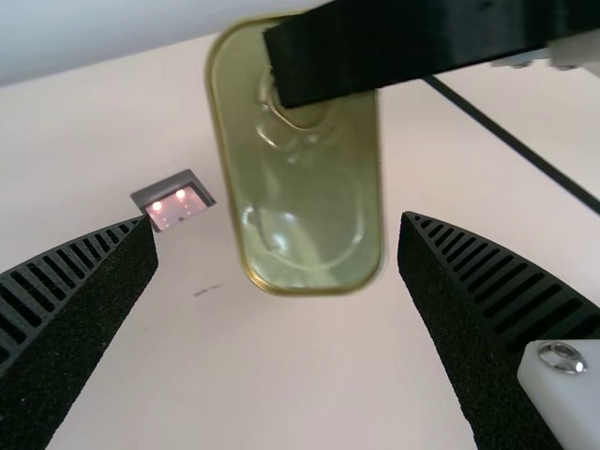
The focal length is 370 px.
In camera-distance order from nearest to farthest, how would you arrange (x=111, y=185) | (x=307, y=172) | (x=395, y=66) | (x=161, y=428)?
(x=395, y=66), (x=307, y=172), (x=161, y=428), (x=111, y=185)

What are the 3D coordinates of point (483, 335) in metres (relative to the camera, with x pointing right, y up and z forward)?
(0.038, -0.024, 0.075)

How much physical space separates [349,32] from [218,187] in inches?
11.04

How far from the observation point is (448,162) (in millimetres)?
438

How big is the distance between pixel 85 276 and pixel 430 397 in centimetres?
28.0

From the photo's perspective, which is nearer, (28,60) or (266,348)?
(266,348)

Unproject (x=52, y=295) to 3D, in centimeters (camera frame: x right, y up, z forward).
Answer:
(-5.7, -1.8, 8.3)

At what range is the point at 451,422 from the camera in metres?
0.278

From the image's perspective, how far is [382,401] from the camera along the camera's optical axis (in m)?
0.278

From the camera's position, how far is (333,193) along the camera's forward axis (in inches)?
5.74

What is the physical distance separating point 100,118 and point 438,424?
1.405 feet

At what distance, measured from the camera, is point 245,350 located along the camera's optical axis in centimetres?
28.2

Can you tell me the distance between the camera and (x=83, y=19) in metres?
0.435

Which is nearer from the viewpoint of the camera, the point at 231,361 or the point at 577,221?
the point at 231,361

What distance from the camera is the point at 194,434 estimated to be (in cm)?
24.6

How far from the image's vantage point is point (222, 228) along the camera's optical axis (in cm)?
33.8

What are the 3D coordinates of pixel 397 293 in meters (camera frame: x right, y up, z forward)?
(0.087, -0.068, 0.330)

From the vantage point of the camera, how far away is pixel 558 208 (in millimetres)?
422

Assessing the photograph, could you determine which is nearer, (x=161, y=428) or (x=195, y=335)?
(x=161, y=428)

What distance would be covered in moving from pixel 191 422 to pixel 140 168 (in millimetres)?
236

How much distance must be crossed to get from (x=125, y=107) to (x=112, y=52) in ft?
0.453

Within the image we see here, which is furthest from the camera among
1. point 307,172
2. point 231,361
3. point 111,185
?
point 111,185

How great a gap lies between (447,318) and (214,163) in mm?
324
